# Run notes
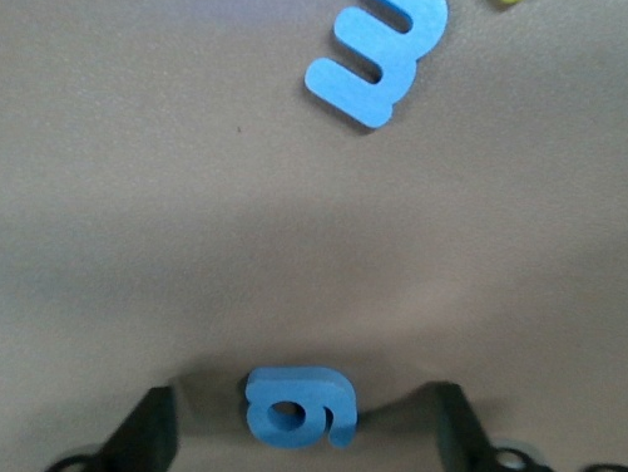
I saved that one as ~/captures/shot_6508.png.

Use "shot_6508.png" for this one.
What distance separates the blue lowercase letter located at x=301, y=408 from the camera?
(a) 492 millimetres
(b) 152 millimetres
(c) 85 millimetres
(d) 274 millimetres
(b) 152 millimetres
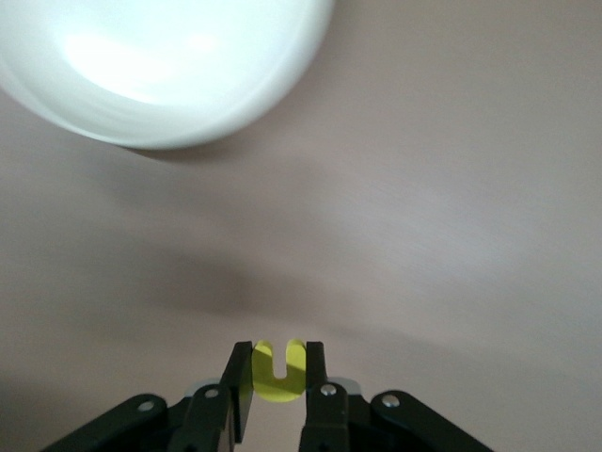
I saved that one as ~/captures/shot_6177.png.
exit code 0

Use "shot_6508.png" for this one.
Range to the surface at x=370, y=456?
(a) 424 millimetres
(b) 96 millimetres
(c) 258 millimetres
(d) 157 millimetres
(d) 157 millimetres
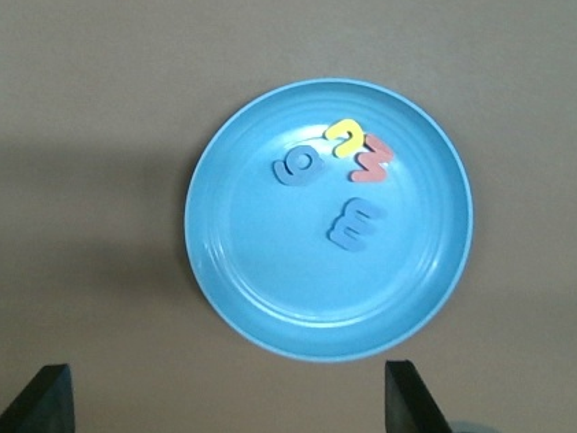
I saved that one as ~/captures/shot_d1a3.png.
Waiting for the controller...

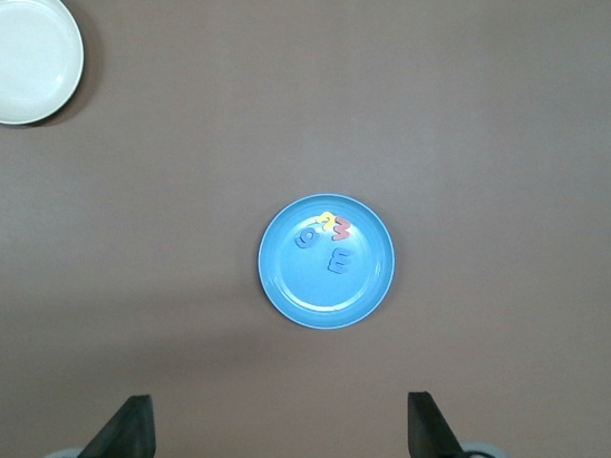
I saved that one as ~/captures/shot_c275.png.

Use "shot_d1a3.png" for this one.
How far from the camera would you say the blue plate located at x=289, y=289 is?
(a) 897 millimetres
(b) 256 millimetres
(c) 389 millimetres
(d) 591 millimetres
(c) 389 millimetres
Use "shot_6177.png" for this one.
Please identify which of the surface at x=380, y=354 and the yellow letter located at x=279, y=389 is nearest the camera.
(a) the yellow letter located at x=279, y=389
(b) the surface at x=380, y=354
(a) the yellow letter located at x=279, y=389
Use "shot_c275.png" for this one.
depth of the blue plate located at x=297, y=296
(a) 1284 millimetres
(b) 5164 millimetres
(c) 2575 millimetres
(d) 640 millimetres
(d) 640 millimetres
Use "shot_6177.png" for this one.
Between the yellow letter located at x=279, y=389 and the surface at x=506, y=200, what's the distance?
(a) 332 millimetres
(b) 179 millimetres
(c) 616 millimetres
(b) 179 millimetres
